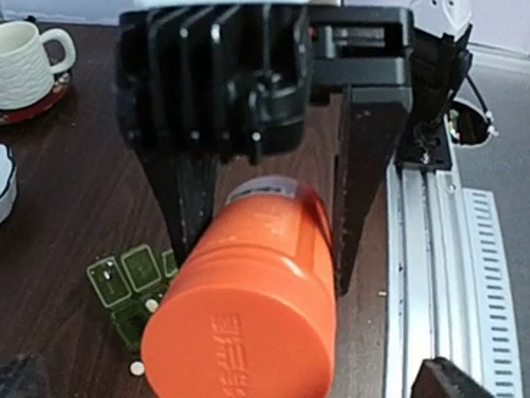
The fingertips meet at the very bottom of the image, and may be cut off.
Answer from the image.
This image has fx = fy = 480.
Distance, please: fingertips to the orange-red bottle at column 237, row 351.
0.8in
